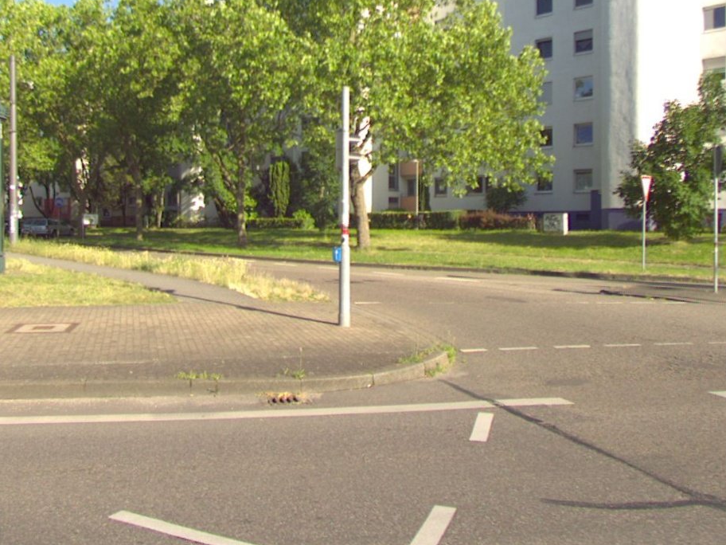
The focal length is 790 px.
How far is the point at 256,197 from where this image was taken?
67190 mm

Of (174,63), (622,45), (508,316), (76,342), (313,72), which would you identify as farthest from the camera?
(622,45)

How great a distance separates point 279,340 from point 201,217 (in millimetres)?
63629

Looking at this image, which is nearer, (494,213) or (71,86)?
(71,86)

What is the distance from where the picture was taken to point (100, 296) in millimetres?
15159

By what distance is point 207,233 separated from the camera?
59878 mm

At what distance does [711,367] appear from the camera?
8944 mm

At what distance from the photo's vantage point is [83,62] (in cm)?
4314

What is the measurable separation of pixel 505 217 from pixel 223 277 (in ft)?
117

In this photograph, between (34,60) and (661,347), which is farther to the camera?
(34,60)

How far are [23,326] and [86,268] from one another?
12955 millimetres

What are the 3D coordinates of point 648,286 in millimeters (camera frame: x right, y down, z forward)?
(7092, 304, 21323)

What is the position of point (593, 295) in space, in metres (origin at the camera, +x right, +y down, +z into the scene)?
(4.90, 0.45, 18.11)

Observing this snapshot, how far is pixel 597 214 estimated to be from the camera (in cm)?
4728

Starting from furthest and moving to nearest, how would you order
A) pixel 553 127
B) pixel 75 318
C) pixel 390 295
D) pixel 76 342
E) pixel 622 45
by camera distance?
pixel 553 127 > pixel 622 45 > pixel 390 295 > pixel 75 318 > pixel 76 342

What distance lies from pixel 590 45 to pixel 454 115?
2298 cm

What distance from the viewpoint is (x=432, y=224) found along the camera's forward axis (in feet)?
170

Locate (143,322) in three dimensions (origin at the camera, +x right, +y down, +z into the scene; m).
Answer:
(-3.30, 0.74, 11.69)

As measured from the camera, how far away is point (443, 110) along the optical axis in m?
33.8

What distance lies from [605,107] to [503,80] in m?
14.8

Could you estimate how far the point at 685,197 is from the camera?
106 feet

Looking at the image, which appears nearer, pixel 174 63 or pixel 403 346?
pixel 403 346

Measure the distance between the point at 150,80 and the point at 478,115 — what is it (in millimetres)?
14166
